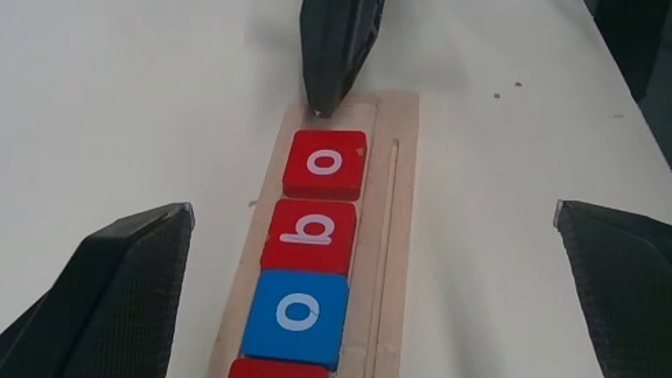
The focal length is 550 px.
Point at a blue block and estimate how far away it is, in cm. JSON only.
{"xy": [299, 306], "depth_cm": 17.4}
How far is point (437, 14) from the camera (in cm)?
29.5
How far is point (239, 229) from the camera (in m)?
0.212
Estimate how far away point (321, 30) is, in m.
0.222
